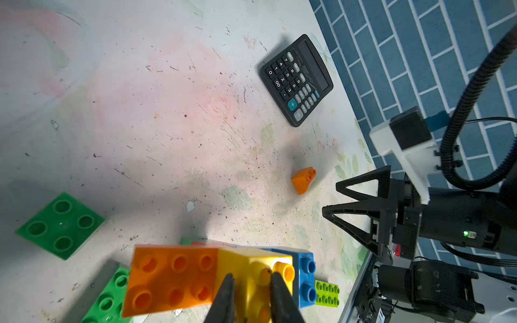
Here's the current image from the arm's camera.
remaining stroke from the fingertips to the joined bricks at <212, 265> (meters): 0.011
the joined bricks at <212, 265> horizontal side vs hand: left
